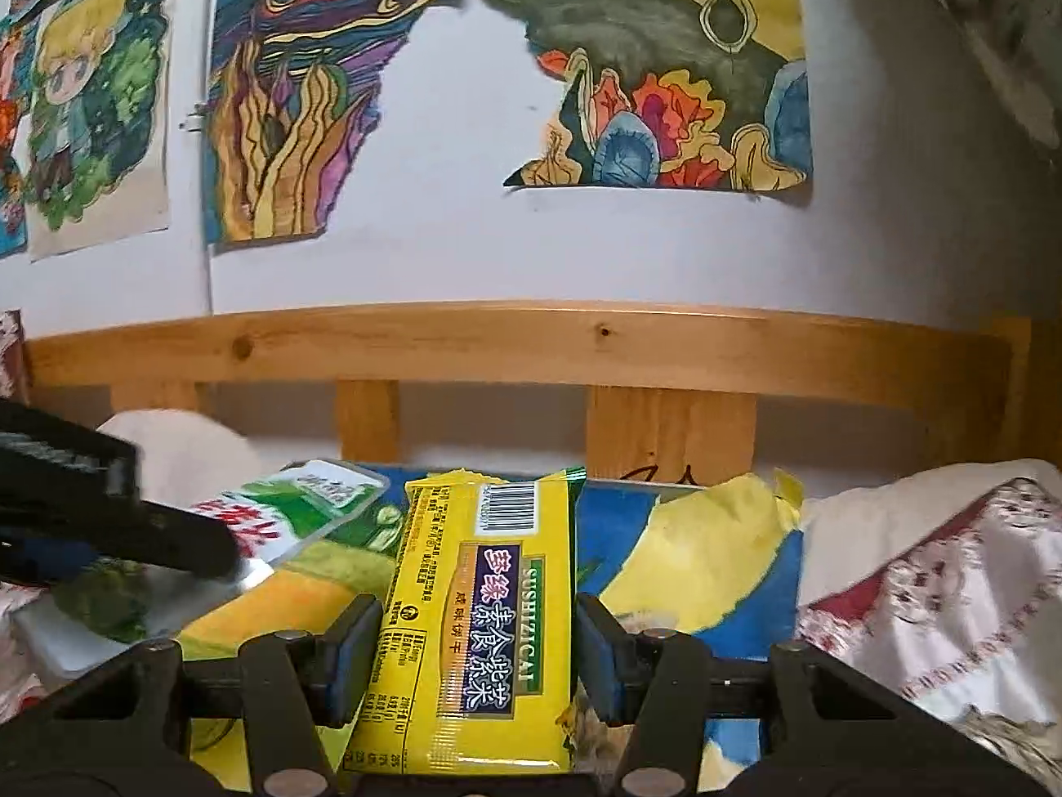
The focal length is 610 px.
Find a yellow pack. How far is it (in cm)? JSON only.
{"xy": [466, 692], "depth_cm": 11.4}
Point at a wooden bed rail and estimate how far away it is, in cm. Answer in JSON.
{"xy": [675, 382], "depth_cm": 38.5}
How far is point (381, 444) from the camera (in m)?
0.459
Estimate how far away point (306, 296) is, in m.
0.509
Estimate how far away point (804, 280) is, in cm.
40.1
